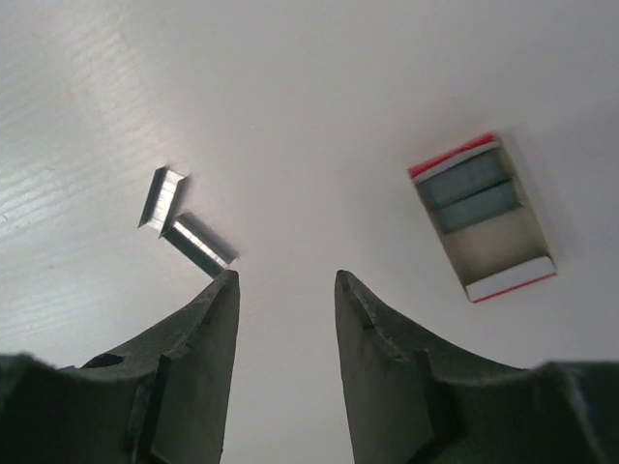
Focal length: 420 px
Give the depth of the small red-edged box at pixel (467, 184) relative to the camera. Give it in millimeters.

around 175 millimeters

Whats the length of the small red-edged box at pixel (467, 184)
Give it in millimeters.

around 68 millimeters

